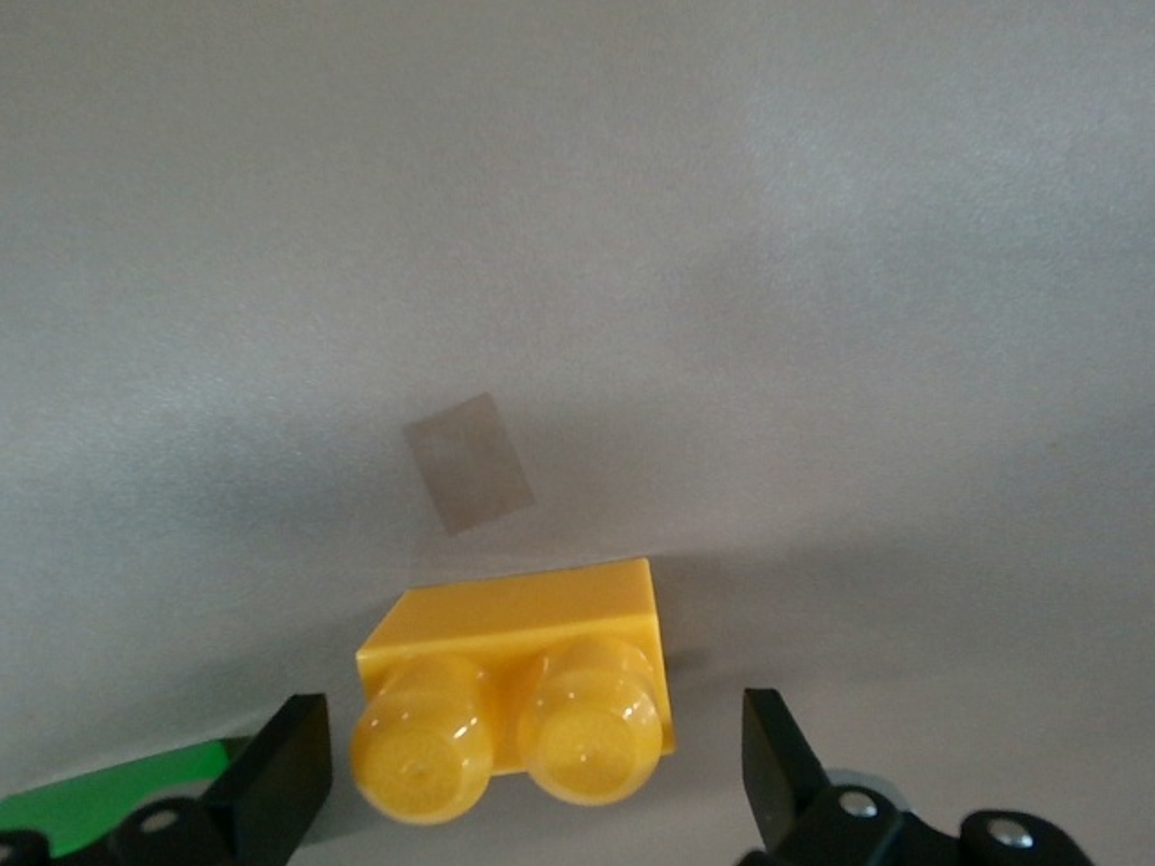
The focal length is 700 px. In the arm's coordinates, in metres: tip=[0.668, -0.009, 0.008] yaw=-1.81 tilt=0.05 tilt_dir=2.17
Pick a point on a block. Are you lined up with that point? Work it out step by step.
Block: pixel (515, 695)
Where the gripper would land: (539, 705)
Gap right in the picture ~ -0.003 m
Gap up in the picture ~ 0.015 m
Picture right, in the arm's axes = (cos(yaw), sin(yaw)) = (cos(-1.81), sin(-1.81)) = (-0.237, -0.972)
Picture up, in the arm's axes = (-sin(yaw), cos(yaw)) = (0.972, -0.237)
Move = gap right * picture right + gap up * picture up = -0.003 * (-0.237, -0.972) + 0.015 * (0.972, -0.237) = (0.015, -0.001) m
Goal = tip + move = (0.668, -0.009) + (0.015, -0.001) = (0.683, -0.010) m
Distance to move = sqrt(0.015**2 + (-0.001)**2) = 0.015 m
Lined up (within 0.02 m)? 0.015 < 0.02, so yes
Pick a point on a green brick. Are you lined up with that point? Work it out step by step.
Green brick: pixel (109, 794)
Where the gripper would land: (539, 705)
Gap right in the picture ~ -0.109 m
Gap up in the picture ~ -0.025 m
Picture right, in the arm's axes = (cos(yaw), sin(yaw)) = (cos(-1.81), sin(-1.81)) = (-0.237, -0.972)
Picture up, in the arm's axes = (-sin(yaw), cos(yaw)) = (0.972, -0.237)
Move = gap right * picture right + gap up * picture up = -0.109 * (-0.237, -0.972) + (-0.025) * (0.972, -0.237) = (0.002, 0.112) m
Goal = tip + move = (0.668, -0.009) + (0.002, 0.112) = (0.670, 0.103) m
Distance to move = sqrt(0.002**2 + 0.112**2) = 0.112 m
Lined up (within 0.02 m)? 0.112 >= 0.02, so no
